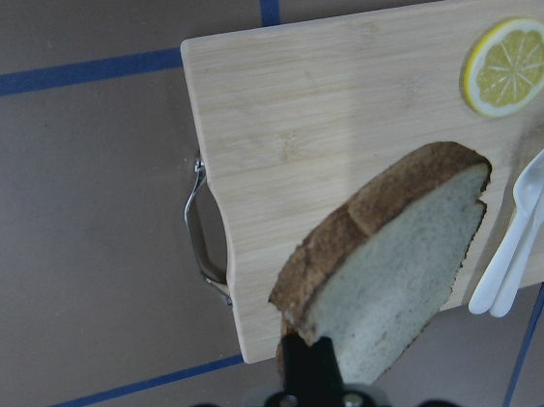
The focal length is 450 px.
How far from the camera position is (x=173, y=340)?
331mm

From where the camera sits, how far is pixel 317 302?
141 mm

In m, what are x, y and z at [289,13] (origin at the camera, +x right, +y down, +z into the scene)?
(0.009, -0.099, 0.233)

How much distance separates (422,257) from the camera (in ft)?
0.565

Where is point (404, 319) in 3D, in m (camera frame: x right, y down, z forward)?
(0.056, 0.049, 0.189)

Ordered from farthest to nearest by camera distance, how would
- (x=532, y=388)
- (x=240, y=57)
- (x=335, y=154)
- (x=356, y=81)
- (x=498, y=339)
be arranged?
(x=532, y=388), (x=498, y=339), (x=335, y=154), (x=356, y=81), (x=240, y=57)

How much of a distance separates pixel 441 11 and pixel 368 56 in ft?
0.149

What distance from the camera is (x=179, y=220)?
0.280 metres

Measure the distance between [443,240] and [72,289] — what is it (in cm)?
22.8

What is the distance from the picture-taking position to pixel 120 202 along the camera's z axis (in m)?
0.264

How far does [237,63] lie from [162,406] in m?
0.284

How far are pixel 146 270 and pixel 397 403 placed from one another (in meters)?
0.308

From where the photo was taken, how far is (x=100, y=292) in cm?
29.3

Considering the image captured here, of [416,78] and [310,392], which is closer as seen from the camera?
[310,392]

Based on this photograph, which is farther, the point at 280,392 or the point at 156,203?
the point at 156,203

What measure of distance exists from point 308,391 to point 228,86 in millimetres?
160

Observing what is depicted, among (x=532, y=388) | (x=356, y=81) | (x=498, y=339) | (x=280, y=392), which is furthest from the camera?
(x=532, y=388)

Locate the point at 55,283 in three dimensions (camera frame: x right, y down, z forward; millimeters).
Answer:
(-135, 50, 281)

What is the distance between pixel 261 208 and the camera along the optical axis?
0.273m

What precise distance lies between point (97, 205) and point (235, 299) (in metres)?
0.109

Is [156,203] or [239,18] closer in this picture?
[239,18]

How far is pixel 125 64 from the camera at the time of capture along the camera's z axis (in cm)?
22.6

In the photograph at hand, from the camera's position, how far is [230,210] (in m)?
0.268
